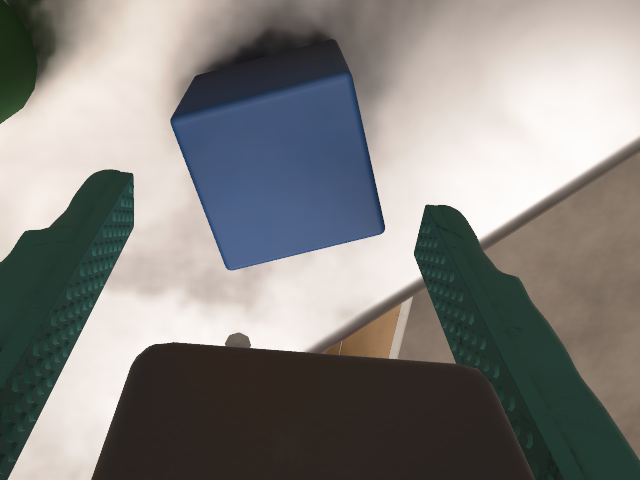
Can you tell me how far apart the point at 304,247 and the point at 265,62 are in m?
0.061

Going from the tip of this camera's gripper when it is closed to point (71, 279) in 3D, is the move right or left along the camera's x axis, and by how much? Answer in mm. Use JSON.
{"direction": "left", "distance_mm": 36}

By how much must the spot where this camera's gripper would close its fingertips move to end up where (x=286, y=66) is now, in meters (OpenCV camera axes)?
(0.001, -0.044, 0.006)

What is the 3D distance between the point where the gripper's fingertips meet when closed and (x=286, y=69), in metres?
0.042

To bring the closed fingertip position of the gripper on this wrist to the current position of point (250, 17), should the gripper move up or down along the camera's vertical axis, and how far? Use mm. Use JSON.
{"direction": "up", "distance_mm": 65}

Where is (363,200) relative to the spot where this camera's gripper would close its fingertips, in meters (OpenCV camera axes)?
(0.024, -0.004, 0.001)

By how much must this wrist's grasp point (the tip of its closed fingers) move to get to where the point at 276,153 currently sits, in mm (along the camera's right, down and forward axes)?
(-1, -17, -7)

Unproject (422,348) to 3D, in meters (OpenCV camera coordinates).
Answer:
(0.228, 0.241, 1.309)

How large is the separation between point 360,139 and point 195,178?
1.85 inches

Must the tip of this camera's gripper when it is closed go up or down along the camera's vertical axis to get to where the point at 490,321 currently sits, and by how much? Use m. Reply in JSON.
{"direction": "down", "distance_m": 0.024}

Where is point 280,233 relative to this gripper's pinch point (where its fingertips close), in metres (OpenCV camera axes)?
(0.000, 0.005, 0.005)

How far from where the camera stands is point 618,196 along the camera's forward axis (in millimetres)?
1155

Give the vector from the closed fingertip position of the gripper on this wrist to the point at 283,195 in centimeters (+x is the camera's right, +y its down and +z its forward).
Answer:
(0.1, -0.6, -0.1)

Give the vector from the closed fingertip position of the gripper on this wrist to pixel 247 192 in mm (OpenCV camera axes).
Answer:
(-9, -6, -2)

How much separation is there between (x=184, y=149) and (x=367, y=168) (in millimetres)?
50

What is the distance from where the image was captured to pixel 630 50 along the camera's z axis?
203mm

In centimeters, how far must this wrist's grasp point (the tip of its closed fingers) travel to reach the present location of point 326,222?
1.4

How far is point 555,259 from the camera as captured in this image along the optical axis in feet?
3.993

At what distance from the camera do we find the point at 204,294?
9.49 inches

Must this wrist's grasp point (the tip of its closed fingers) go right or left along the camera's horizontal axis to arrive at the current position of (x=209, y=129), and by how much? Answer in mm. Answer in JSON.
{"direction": "left", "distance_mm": 18}
